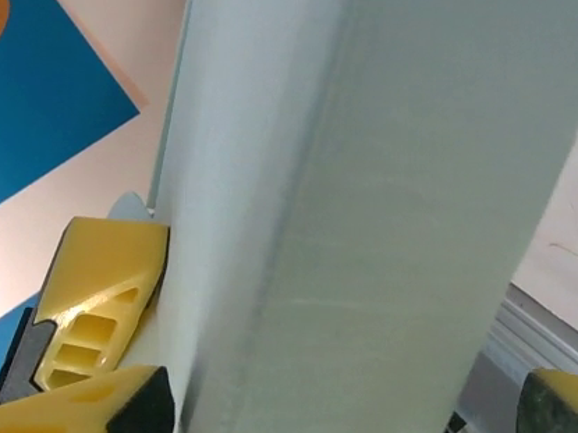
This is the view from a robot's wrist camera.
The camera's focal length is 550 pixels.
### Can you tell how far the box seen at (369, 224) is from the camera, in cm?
7.2

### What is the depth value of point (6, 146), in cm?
65.7

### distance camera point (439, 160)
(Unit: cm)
7.0

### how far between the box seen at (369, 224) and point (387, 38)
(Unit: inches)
0.9

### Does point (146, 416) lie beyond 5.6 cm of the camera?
Yes.

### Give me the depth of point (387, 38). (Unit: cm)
6.1

